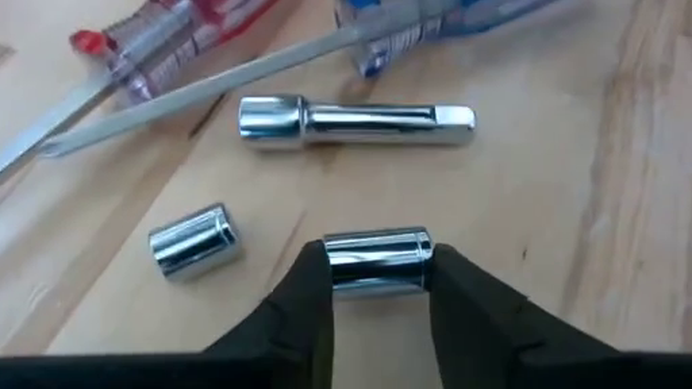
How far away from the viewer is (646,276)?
11.7 centimetres

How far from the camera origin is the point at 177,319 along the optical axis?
11.7 centimetres

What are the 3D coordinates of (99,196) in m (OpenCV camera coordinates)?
(-0.076, 0.001, 0.135)

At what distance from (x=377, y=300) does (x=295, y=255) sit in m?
0.026

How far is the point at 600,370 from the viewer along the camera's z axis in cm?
4.4

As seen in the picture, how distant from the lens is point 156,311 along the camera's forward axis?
0.386ft

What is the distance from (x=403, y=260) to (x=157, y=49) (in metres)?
0.101

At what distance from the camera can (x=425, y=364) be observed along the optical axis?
0.109m

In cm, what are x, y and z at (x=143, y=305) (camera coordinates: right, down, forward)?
(-5.5, 3.0, 11.8)

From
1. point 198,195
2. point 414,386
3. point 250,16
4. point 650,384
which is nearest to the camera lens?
point 650,384

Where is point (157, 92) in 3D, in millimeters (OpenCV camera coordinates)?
(-61, -33, 141)

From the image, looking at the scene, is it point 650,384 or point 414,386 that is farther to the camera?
point 414,386

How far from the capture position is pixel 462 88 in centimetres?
14.8

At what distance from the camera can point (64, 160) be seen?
14.1 cm

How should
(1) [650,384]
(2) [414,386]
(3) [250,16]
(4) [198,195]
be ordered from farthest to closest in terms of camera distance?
(3) [250,16]
(4) [198,195]
(2) [414,386]
(1) [650,384]

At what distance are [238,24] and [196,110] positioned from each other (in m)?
0.034

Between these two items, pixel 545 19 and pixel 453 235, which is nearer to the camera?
pixel 453 235

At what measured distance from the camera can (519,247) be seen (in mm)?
122

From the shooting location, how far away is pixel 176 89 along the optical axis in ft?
0.483

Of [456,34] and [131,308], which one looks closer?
[131,308]

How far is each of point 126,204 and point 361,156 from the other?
0.074 m

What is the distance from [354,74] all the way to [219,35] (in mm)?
48

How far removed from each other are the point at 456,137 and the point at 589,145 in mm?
42
